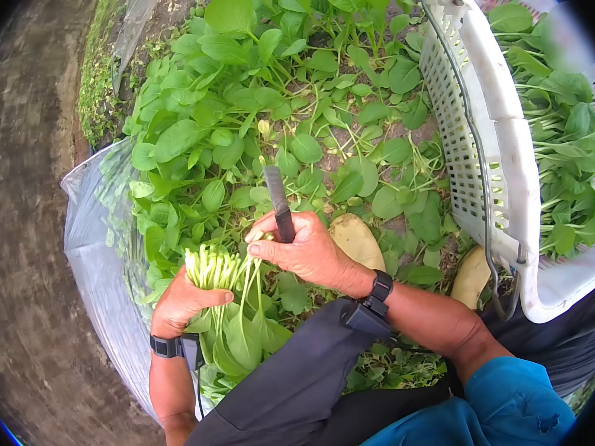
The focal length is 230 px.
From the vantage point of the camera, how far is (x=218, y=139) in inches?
15.12

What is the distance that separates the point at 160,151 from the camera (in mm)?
363

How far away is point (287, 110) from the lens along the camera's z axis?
43.4 cm

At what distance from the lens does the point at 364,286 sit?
0.277 metres

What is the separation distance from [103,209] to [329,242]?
1.114 metres

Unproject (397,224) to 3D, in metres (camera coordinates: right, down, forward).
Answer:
(0.208, 0.003, 0.441)

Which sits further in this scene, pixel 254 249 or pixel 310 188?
pixel 310 188

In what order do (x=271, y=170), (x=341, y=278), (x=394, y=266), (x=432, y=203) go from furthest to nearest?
(x=394, y=266)
(x=432, y=203)
(x=341, y=278)
(x=271, y=170)

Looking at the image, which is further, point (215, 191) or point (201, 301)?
point (215, 191)

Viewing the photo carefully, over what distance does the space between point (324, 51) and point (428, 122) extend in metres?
0.268

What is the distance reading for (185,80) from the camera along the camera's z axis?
32.8cm

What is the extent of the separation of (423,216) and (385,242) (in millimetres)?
102

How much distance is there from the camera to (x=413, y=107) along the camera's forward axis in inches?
13.90

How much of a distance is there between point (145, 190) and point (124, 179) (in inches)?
26.52

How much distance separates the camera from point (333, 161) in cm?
45.8

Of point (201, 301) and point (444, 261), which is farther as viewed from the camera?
point (444, 261)

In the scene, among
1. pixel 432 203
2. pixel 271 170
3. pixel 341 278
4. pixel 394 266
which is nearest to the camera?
pixel 271 170

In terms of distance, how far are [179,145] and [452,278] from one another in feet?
2.029

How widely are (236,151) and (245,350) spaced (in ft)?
1.259

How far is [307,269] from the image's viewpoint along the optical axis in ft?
0.898

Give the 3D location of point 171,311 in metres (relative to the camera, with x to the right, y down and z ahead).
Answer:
(-0.182, 0.130, 0.278)

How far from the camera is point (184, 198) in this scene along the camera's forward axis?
1.955 ft

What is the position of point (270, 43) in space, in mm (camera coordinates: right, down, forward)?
(-36, -270, 262)
